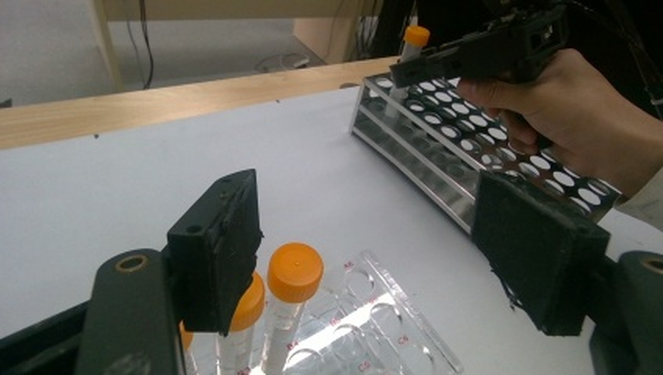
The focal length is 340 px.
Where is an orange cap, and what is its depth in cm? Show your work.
Pixel: (296, 261)
Edge pixels: (285, 300), (304, 243)
Size in the image = sqrt((304 - 285)^2 + (300 - 243)^2) = 60 px
Actual size ≈ 2.3 cm
Depth = focal length * actual size / size in the image = 340 * 2.3 / 60 = 13.0 cm
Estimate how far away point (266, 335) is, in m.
0.158
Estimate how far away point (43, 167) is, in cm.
28.6
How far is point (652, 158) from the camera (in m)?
0.224
